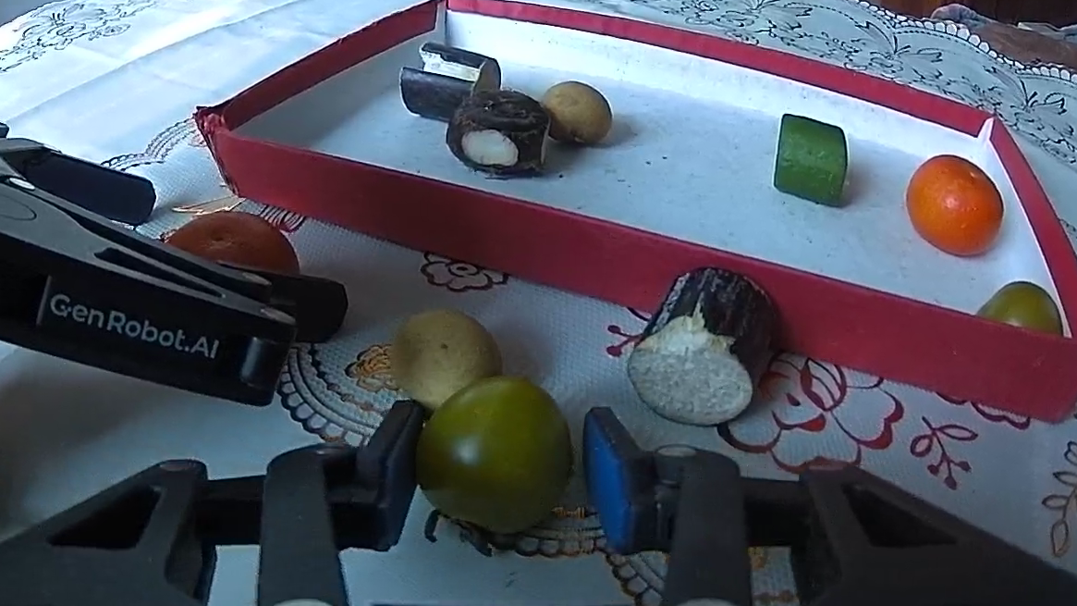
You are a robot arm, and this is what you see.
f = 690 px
If someone who confuses left with right were asked to point at the object on the right here, which would they point at, the dark cut cylinder at (697, 365) or the tan round fruit at (440, 349)? the tan round fruit
Cropping away the upper part of the picture bit by bit, which of the green fruit at (496, 444) or the tan round fruit at (440, 349) is the last to remain? the green fruit
The gripper is over the tan round fruit at (440, 349) and must go to the dark cut cylinder at (697, 365). Which way across the image should it move, left or right? right
